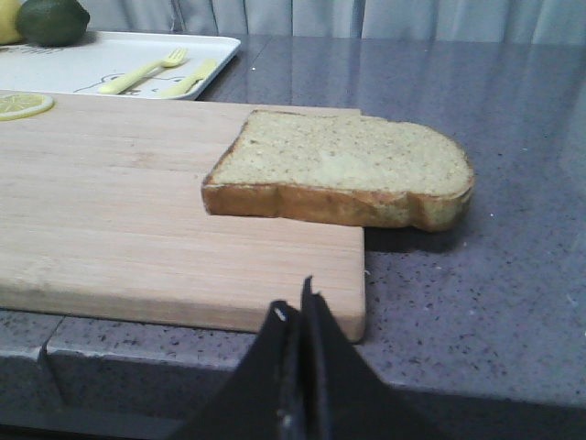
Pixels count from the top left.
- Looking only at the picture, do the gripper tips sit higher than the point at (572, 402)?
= Yes
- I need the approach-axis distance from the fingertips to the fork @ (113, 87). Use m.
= 0.355
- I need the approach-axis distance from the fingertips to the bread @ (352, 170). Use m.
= 0.145
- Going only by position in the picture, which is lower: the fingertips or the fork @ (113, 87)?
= The fingertips
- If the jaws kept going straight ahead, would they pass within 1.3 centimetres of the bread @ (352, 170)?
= No
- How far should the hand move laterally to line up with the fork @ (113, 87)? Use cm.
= 17.8 to the left
